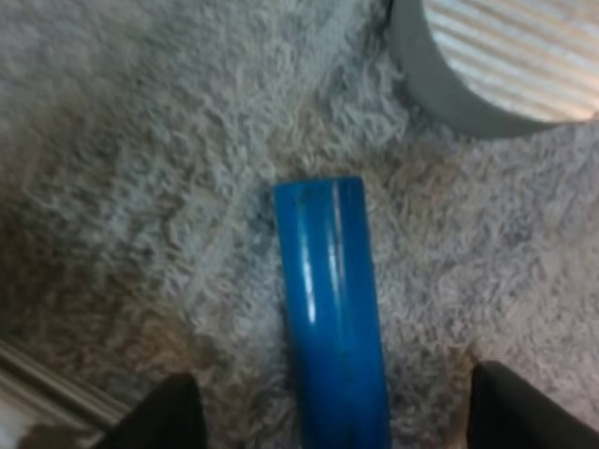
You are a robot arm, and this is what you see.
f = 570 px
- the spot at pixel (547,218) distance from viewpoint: 12.6 cm
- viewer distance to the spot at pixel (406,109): 12.2 cm
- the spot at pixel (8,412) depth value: 9.8 cm
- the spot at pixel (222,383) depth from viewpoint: 12.3 cm
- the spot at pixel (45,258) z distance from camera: 12.0 cm
